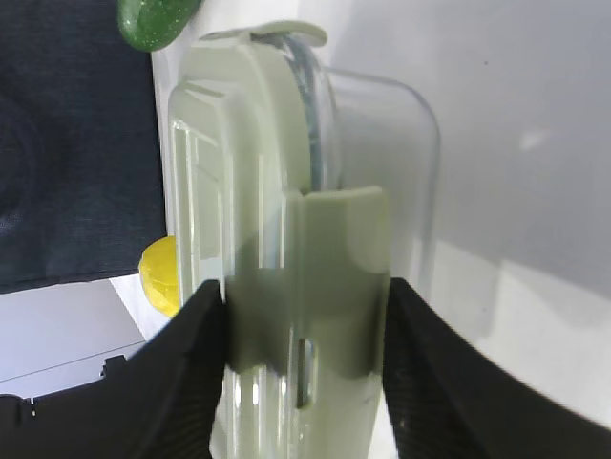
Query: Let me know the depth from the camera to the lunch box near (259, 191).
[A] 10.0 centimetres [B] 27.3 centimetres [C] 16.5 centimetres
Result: A
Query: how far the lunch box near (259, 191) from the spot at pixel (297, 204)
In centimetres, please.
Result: 1.3 centimetres
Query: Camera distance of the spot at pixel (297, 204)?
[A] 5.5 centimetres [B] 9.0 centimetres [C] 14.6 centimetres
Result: B
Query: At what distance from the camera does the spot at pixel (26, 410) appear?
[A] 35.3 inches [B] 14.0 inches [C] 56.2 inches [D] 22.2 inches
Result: D
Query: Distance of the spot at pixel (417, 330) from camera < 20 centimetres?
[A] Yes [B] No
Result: A
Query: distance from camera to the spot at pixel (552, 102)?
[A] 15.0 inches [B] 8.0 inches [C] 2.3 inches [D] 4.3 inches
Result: D
